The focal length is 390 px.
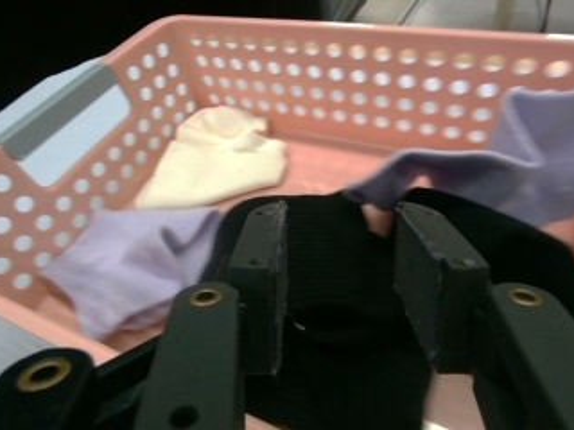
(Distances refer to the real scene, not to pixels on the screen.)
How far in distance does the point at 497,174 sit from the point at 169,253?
15.6cm

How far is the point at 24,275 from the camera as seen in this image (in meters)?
0.22

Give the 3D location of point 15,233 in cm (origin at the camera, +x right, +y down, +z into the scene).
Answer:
(-14.4, 1.0, 21.5)

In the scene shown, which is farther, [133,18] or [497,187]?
[133,18]

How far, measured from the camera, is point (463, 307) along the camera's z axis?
0.07 metres

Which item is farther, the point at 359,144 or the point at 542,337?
the point at 359,144

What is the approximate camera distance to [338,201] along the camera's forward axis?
0.19 meters

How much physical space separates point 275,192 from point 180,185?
0.06m

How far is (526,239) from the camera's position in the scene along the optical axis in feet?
0.44

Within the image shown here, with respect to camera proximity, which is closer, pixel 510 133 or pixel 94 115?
pixel 510 133

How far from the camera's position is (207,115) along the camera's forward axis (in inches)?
11.82

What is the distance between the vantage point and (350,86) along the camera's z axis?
0.24m

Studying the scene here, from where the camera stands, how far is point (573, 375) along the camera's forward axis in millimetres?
49

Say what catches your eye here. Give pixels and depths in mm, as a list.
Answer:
- cream sock [212,162]: 269 mm
- black sock [336,359]: 143 mm
- purple sock [513,156]: 150 mm

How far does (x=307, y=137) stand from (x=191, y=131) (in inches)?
3.41

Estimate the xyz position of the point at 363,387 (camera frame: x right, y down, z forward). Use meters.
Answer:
(0.028, 0.064, 0.143)

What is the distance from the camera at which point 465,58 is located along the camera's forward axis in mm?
201
